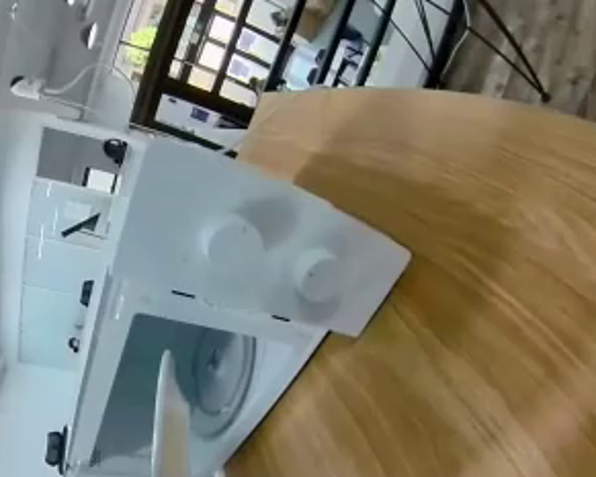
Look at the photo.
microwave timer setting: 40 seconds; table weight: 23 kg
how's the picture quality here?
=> it's bright enough to see things clearly, but a bit soft and low on fine detail.
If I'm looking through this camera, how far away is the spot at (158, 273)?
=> ~19.9 centimetres
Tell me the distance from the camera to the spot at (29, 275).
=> ~398.3 centimetres
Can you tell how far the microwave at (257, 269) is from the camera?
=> ~23.4 centimetres
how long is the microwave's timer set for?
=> 40 seconds
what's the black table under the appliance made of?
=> it's not black, it's a light brown wood-look surface
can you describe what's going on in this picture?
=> a white microwave with two round knobs sits open on a brown wood-look table, with a glass turntable inside. the view is tilted sideways, and there's a dark-framed window and some black metal bars in the background.
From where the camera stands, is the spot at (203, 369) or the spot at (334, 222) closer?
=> The spot at (334, 222)
